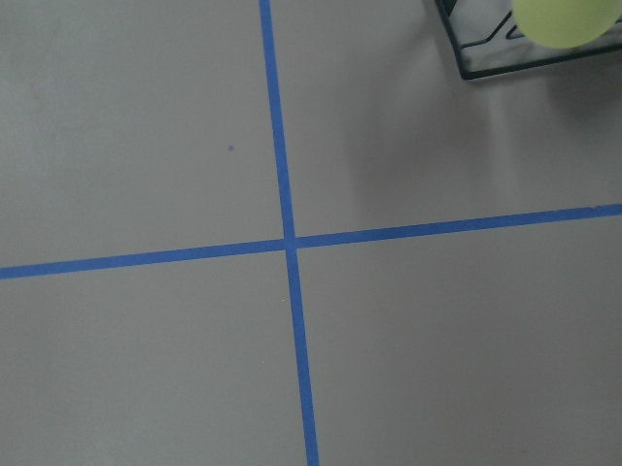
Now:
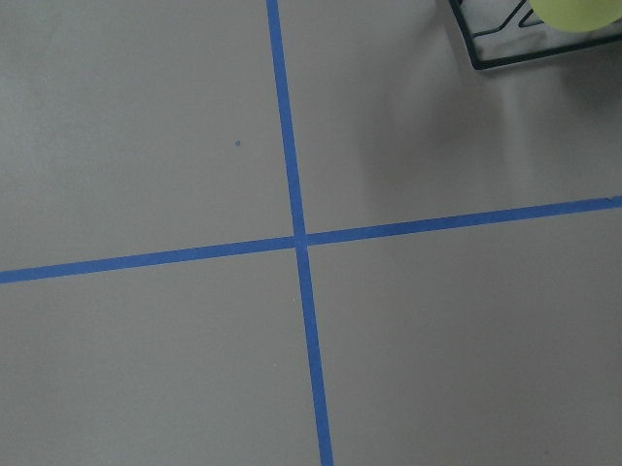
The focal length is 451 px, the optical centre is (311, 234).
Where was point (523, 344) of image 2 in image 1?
[503, 347]
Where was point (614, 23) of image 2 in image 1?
[601, 37]
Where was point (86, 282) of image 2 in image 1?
[84, 280]
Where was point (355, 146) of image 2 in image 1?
[344, 152]
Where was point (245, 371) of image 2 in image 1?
[234, 368]
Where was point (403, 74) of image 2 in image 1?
[393, 82]
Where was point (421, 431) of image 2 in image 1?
[402, 428]
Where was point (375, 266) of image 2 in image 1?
[362, 269]
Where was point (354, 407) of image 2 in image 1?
[338, 404]
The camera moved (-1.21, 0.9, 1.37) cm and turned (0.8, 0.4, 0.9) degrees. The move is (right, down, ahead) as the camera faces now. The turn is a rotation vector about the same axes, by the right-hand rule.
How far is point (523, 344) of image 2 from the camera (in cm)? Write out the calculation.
Match in image 1: (503, 347)
Lens distortion: small
Without the rotation = (503, 347) rotated by (-0.8, -0.4, -0.9) degrees = (502, 350)
Shift in x = 502 - 523 = -21 px
Pixels from centre = 502 - 311 = 191 px
Depth = (focal length * move right - pixels from centre * move ahead) / shift = (451 * (-1.21) - 191 * 1.37) / (-21) = (-545.71 - 261.67) / (-21) = -807.38 / (-21) = 38.4 cm
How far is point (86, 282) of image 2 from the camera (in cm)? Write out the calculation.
Match in image 1: (84, 280)
Lens distortion: small
Without the rotation = (84, 280) rotated by (-0.8, -0.4, -0.9) degrees = (80, 290)
Shift in y = 290 - 282 = 8 px, too small to triangulate
Estimated depth ~ 38.7 cm
